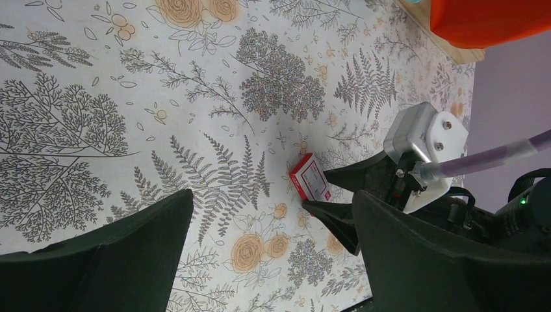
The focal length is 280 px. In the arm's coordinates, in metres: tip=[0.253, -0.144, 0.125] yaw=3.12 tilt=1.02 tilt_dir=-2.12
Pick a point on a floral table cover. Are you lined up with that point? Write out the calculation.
Floral table cover: at (169, 95)
Where the gripper would land if lowered vertically: (186, 175)
Offset right in the image ≈ -0.015 m
Offset up in the image ≈ 0.066 m
Image right, in the arm's axes = (cos(yaw), sin(yaw)) = (cos(3.12), sin(3.12)) = (-1.000, 0.022)
Image up, in the arm's axes = (-sin(yaw), cos(yaw)) = (-0.022, -1.000)
Move = offset right · image right + offset up · image up = -0.015 · (-1.000, 0.022) + 0.066 · (-0.022, -1.000) = (0.014, -0.066) m
Goal = tip + move = (0.253, -0.144) + (0.014, -0.066) = (0.267, -0.210) m
Length of the move = √(0.014² + (-0.066)²) = 0.067 m
Lined up (within 0.02 m)? 0.067 ≥ 0.02, so no
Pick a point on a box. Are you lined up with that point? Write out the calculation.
Box: at (307, 175)
Where the gripper would land if lowered vertically: (186, 175)
Offset right in the image ≈ 0.137 m
Offset up in the image ≈ -0.008 m
Image right, in the arm's axes = (cos(yaw), sin(yaw)) = (cos(3.12), sin(3.12)) = (-1.000, 0.022)
Image up, in the arm's axes = (-sin(yaw), cos(yaw)) = (-0.022, -1.000)
Move = offset right · image right + offset up · image up = 0.137 · (-1.000, 0.022) + (-0.008) · (-0.022, -1.000) = (-0.137, 0.011) m
Goal = tip + move = (0.253, -0.144) + (-0.137, 0.011) = (0.116, -0.133) m
Length of the move = √((-0.137)² + 0.011²) = 0.137 m
Lined up (within 0.02 m)? 0.137 ≥ 0.02, so no
